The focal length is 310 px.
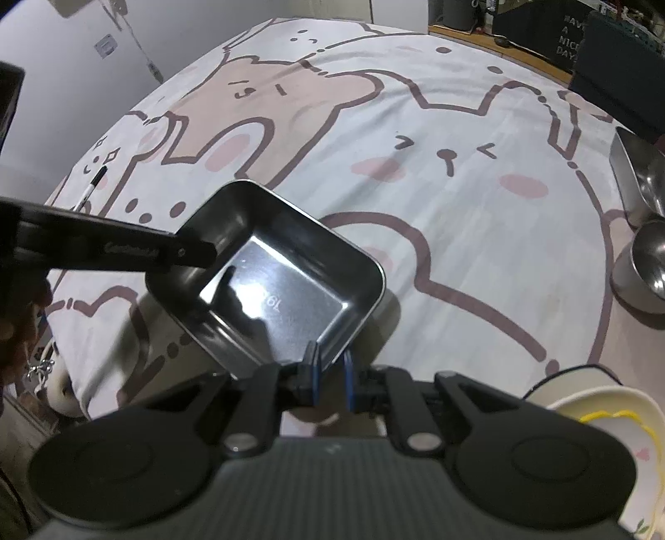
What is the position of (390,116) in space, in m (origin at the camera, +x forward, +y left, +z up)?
(0.297, -0.061, 0.180)

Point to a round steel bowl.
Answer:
(648, 266)

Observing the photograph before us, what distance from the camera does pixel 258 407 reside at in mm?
69

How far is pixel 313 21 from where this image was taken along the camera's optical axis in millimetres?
470

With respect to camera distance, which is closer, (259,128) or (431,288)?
(431,288)

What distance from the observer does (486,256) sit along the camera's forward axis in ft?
0.717

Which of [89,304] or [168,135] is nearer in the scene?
[89,304]

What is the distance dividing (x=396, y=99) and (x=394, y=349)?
282mm

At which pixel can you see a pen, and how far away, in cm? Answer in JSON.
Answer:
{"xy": [94, 183], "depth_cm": 34.1}

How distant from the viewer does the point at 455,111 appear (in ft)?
0.956

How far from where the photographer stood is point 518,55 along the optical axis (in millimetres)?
1213

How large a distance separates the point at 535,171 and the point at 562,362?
18.6cm

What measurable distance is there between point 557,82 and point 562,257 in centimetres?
186.2

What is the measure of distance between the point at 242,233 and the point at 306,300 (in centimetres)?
7.0

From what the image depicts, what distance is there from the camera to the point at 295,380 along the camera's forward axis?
0.309ft

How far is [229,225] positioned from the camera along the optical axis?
21.4cm

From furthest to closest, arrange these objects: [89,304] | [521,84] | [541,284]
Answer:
[521,84] > [89,304] > [541,284]

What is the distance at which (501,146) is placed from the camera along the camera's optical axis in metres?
0.263

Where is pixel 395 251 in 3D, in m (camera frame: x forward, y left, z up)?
(0.230, -0.047, 0.023)
